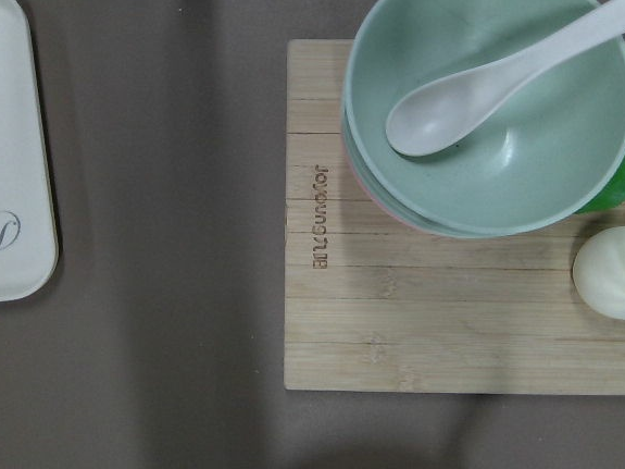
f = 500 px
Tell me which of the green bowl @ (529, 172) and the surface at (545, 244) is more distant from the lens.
the surface at (545, 244)

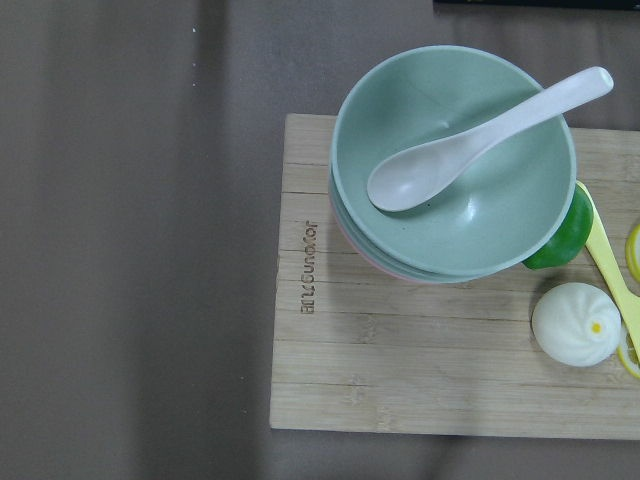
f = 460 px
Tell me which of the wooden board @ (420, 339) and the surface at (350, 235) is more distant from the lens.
the wooden board @ (420, 339)

